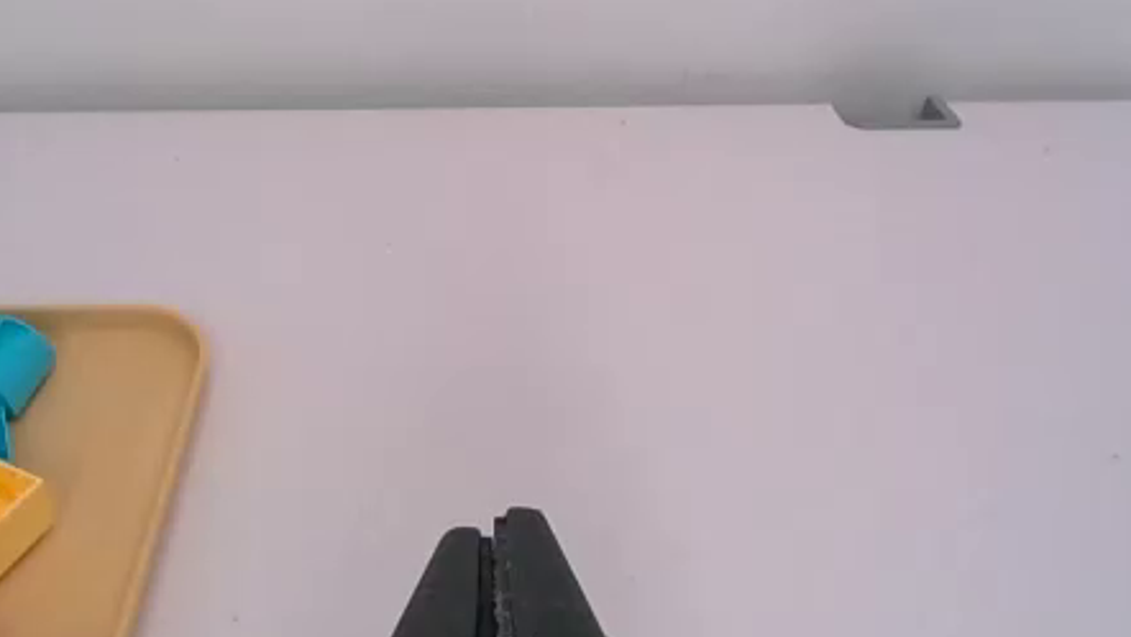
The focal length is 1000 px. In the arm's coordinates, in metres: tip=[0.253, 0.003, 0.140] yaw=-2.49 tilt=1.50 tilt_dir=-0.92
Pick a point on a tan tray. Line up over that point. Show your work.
Tan tray: at (103, 431)
Where the gripper would land: below the image
Error right in the image ~ -0.136 m
Error up in the image ~ 0.202 m
Image right, in the arm's axes = (cos(yaw), sin(yaw)) = (cos(-2.49), sin(-2.49)) = (-0.795, -0.606)
Image up, in the arm's axes = (-sin(yaw), cos(yaw)) = (0.606, -0.795)
Move = error right * image right + error up * image up = -0.136 * (-0.795, -0.606) + 0.202 * (0.606, -0.795) = (0.231, -0.078) m
Target = tip + move = (0.253, 0.003) + (0.231, -0.078) = (0.484, -0.075) m
Distance to move = sqrt(0.231**2 + (-0.078)**2) = 0.244 m
Already lined up (within 0.02 m)? 0.244 >= 0.02, so no
